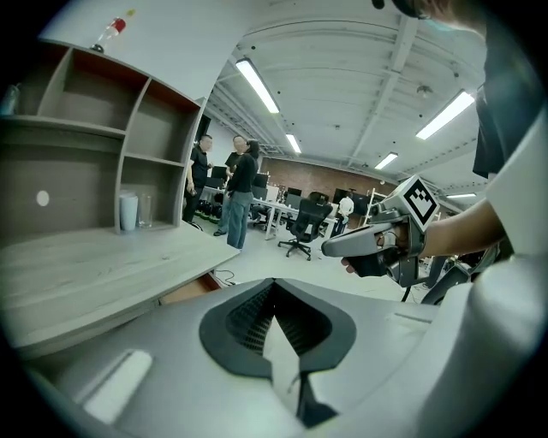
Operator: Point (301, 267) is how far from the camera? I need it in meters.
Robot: 1.845m
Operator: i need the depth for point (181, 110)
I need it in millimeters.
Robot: 433mm
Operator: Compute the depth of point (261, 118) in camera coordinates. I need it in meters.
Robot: 3.083m
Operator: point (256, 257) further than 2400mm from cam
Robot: No
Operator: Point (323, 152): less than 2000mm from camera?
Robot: No
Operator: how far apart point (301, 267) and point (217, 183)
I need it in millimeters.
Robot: 2742mm
